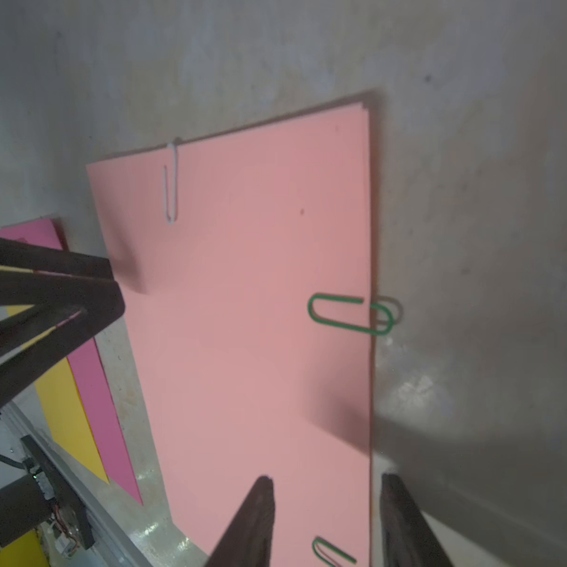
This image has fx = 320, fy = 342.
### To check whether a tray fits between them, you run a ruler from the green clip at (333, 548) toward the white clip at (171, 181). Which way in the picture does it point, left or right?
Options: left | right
left

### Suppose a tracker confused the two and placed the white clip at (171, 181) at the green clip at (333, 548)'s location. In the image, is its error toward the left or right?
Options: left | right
right

